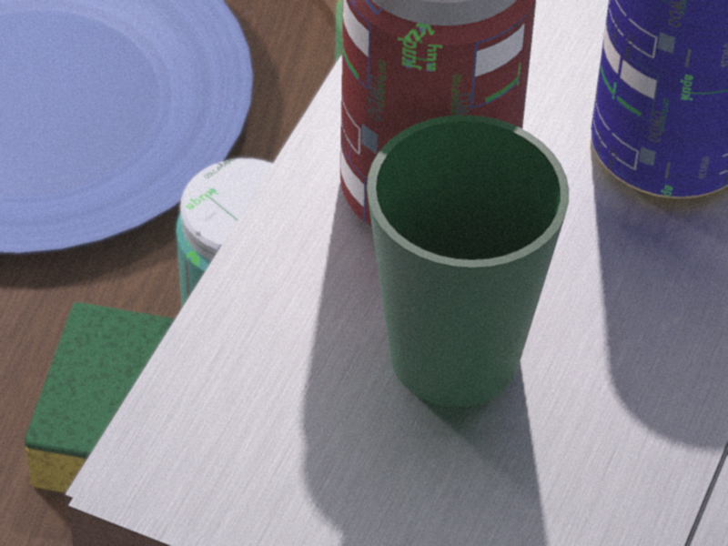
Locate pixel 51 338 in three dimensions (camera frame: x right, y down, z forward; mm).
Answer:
(-169, 35, 1252)

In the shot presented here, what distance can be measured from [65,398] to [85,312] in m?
0.06

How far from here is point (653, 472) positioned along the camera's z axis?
843 mm

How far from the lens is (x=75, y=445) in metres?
1.16

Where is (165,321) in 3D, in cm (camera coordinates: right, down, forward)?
(-10.4, 2.5, 120.8)

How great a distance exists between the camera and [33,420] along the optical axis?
3.828ft

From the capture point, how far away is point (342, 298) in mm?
891

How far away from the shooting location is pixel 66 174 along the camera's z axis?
4.335ft

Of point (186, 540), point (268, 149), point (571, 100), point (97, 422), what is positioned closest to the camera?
point (186, 540)

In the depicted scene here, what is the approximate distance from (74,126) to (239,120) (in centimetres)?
9.8

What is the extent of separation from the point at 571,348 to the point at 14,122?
0.56 metres

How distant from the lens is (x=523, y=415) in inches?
33.77

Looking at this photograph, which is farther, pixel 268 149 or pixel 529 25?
pixel 268 149

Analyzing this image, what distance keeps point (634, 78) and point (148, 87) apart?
536 millimetres

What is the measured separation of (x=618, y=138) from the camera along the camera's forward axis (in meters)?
0.91

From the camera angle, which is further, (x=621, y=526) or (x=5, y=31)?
(x=5, y=31)

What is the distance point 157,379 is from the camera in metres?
0.86

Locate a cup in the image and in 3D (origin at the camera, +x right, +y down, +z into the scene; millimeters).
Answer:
(467, 216), at (38, -21, 854)
